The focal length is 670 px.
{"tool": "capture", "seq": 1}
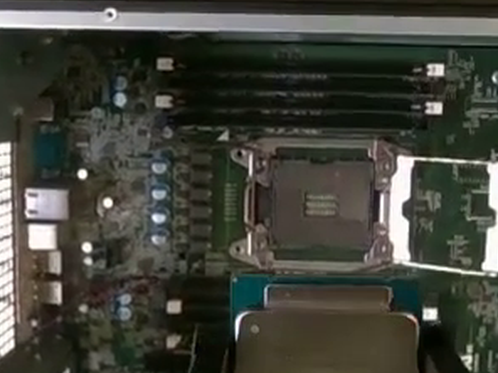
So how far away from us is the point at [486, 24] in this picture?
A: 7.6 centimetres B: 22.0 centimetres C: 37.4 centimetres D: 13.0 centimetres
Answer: B: 22.0 centimetres
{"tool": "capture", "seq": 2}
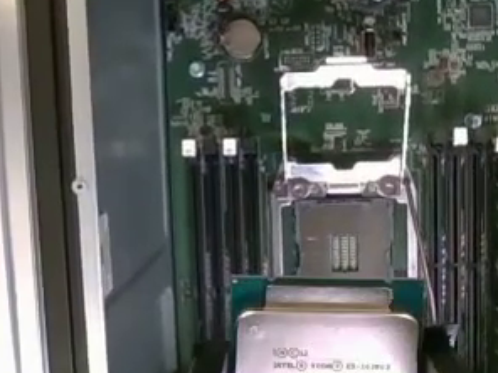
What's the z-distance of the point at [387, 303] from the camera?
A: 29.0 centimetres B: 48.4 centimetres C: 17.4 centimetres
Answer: C: 17.4 centimetres
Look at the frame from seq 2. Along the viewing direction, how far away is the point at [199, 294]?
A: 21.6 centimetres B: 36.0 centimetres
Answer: B: 36.0 centimetres
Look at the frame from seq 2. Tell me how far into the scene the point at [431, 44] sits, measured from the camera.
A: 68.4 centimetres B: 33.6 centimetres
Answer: B: 33.6 centimetres
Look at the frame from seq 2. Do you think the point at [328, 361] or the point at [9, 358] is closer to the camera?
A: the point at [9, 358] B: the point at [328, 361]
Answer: B: the point at [328, 361]
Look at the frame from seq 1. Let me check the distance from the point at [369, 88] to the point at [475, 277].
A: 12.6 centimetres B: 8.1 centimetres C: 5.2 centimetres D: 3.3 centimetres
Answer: A: 12.6 centimetres
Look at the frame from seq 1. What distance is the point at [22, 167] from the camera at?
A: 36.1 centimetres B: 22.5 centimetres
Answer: A: 36.1 centimetres
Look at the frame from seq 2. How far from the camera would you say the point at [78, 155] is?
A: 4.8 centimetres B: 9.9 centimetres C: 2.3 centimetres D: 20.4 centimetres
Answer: D: 20.4 centimetres
